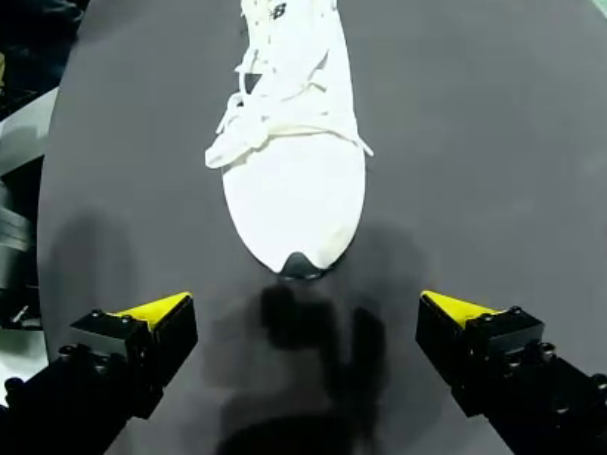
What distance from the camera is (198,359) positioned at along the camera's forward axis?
0.734 feet

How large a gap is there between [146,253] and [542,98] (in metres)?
0.434

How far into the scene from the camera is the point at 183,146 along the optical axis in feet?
0.870

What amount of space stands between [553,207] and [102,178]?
1.446 ft

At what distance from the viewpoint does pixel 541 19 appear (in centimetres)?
27.8

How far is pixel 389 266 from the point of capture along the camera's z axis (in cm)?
23.1

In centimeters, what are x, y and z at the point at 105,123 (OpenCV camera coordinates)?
(-21.9, -10.7, 28.0)

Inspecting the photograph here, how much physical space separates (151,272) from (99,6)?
1.522 ft

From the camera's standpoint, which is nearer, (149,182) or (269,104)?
(269,104)

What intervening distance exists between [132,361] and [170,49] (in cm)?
34.8

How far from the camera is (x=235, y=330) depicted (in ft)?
0.747

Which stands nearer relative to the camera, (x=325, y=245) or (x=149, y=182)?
(x=325, y=245)

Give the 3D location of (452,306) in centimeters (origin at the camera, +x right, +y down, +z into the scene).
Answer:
(4.8, 2.7, 9.3)

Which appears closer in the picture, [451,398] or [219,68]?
[451,398]

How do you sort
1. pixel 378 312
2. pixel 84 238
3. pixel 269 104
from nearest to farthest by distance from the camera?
1. pixel 269 104
2. pixel 378 312
3. pixel 84 238

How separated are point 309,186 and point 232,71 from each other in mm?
172

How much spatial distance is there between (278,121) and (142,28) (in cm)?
29.9

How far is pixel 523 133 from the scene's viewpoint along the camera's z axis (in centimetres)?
24.5

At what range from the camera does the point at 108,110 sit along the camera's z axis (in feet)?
0.931

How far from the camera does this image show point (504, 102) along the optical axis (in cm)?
25.3

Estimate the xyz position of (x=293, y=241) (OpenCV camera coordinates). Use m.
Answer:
(-0.007, 0.009, 0.199)

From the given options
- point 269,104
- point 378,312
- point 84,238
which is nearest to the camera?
point 269,104

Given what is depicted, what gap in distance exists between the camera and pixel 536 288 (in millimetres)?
214
